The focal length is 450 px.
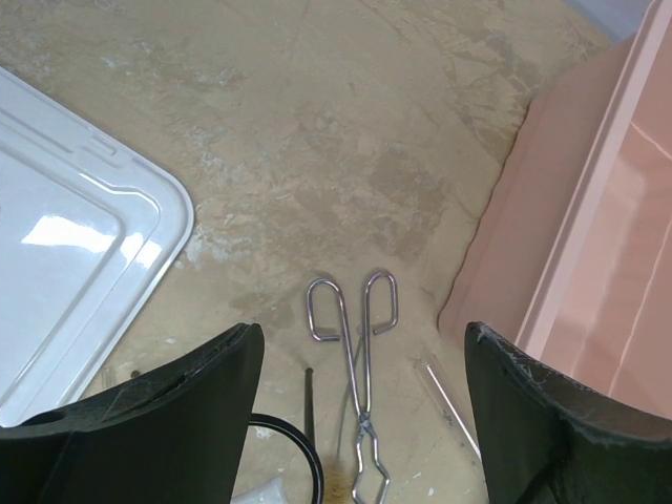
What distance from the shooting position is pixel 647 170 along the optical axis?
0.42 m

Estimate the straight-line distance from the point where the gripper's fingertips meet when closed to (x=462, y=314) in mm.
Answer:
202

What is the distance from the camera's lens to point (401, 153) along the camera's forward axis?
1.205ft

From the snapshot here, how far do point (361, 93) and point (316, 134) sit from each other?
0.168ft

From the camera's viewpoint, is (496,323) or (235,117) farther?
(235,117)

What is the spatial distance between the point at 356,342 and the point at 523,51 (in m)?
0.30

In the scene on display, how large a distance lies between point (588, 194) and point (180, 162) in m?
0.26

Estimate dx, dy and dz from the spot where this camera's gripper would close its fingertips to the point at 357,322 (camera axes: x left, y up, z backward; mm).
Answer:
(-9, -30, -211)

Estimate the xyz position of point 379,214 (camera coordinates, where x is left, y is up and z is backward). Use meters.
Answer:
(-0.036, 0.030, -0.363)

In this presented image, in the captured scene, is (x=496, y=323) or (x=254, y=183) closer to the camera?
(x=496, y=323)

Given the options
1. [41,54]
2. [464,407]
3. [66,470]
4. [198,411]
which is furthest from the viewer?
[464,407]

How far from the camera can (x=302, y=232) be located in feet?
1.14

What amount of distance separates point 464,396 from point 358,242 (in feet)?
0.55

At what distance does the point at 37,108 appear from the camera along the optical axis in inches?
11.35

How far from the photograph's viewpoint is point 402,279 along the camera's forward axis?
0.37 metres

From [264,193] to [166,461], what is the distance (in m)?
0.27

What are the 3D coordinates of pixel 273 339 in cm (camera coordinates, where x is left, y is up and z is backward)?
(4.5, -6.5, -34.1)

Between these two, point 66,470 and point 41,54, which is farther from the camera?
point 41,54

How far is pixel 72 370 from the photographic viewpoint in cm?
29.5

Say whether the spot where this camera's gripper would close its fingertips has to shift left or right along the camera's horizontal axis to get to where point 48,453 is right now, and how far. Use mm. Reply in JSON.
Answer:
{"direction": "left", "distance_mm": 43}

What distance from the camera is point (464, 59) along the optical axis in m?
0.38

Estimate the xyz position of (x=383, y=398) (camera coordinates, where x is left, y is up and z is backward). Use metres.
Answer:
(-0.040, -0.120, -0.366)

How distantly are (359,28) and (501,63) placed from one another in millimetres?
136

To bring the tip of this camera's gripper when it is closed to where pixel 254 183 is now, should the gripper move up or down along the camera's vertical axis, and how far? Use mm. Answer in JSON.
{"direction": "up", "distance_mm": 76}

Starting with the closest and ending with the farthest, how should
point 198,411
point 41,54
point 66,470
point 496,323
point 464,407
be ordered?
1. point 66,470
2. point 198,411
3. point 496,323
4. point 41,54
5. point 464,407

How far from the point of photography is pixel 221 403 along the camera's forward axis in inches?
4.42

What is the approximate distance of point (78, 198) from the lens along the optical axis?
0.964 ft
